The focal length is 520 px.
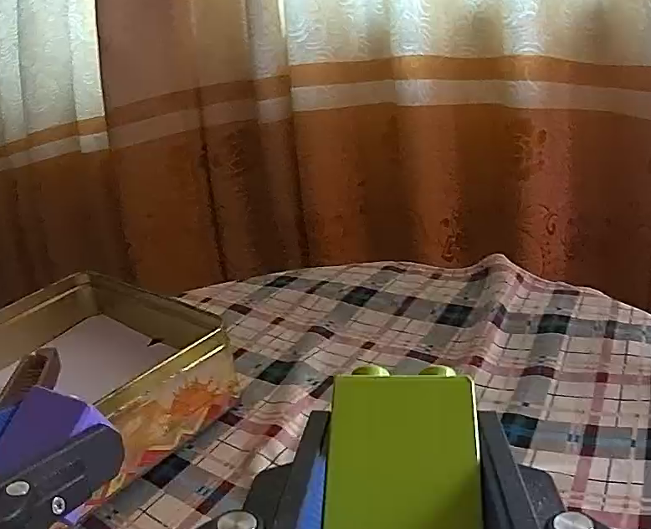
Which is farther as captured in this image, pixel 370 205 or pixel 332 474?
pixel 370 205

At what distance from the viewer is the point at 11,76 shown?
966mm

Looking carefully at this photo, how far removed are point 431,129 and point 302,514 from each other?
0.606 m

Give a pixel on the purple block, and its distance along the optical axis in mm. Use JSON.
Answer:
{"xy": [47, 429], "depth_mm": 145}

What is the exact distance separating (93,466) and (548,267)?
61.5cm

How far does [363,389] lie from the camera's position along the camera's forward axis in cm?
10.7

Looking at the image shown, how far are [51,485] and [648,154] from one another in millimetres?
629

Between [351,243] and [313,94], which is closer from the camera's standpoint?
[313,94]

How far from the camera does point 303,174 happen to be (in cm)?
72.2

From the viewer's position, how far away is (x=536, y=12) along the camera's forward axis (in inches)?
20.04

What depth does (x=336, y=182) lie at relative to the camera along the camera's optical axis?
2.361ft

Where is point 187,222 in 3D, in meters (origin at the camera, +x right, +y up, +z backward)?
(-0.227, 0.070, -0.817)

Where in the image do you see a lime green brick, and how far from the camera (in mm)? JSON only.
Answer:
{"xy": [404, 459], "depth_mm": 96}

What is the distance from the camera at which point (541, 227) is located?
606mm

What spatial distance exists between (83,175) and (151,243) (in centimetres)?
29.3

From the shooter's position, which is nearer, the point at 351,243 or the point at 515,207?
the point at 515,207

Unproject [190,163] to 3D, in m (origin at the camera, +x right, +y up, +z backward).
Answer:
(-0.218, 0.161, -0.795)

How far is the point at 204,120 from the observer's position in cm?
78.3

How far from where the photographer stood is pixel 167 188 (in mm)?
787
